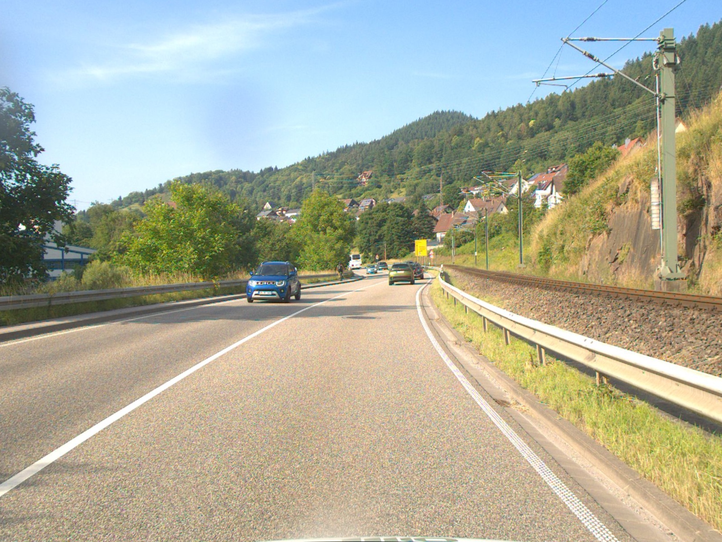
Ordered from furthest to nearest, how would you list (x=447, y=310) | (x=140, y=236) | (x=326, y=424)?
(x=140, y=236) > (x=447, y=310) > (x=326, y=424)

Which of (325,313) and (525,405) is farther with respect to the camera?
(325,313)

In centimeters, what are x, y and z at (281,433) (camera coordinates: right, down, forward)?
(-70, 137, 643)

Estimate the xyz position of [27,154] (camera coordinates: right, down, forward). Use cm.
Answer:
(-855, -285, 1865)

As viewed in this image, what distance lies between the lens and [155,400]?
7.85 m

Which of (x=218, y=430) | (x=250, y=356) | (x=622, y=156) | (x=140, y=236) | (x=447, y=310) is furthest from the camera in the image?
(x=140, y=236)

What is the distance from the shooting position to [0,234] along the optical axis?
59.0 ft

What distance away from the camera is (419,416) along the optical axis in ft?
23.9

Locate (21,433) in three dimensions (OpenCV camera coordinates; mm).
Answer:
(-2919, 1334, 6270)

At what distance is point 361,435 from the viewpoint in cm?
638

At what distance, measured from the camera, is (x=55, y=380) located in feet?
29.1

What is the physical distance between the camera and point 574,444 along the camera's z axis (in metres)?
6.38

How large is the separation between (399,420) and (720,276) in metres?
15.9

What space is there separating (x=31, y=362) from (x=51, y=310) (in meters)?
9.27

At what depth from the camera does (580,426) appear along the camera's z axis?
6.63 metres

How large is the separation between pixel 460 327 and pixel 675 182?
1050 cm

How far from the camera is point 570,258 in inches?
1502

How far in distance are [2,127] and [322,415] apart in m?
14.5

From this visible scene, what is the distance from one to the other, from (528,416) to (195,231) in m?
29.4

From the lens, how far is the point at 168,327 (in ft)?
51.9

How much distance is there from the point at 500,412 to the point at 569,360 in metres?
2.95

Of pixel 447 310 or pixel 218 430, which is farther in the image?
pixel 447 310

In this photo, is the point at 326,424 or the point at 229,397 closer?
the point at 326,424
